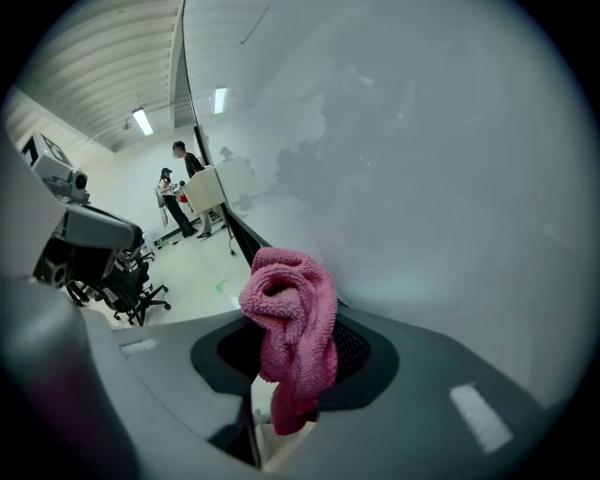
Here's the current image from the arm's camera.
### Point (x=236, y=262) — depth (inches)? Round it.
Somewhere near 59 inches.

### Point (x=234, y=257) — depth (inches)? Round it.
Somewhere near 63 inches.

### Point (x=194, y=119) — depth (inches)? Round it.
Somewhere near 99 inches.

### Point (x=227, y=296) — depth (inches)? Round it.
Somewhere near 45 inches.

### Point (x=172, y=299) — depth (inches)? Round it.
Somewhere near 47 inches.

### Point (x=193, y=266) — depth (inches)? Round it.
Somewhere near 65 inches.

